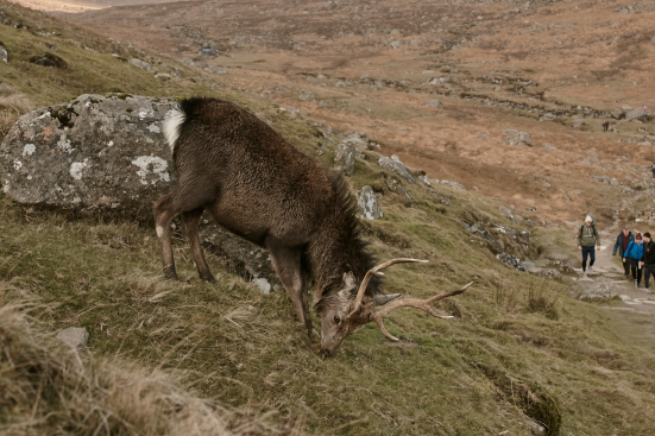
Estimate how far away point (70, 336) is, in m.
4.76
